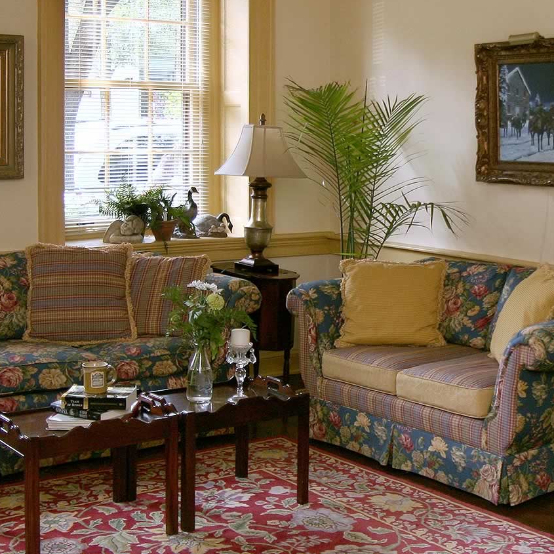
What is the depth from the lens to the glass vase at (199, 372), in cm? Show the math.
Opposite edges: (201, 347), (198, 404)
Actual size across the line of sight ≈ 22.9 cm
Size in pixels = √((201 − 198)² + (404 − 347)²) = 57 px
Focal length ≈ 1110 px
Depth = focal length × actual size / size in pixels = 1110 × 22.9 / 57 = 445.9 cm
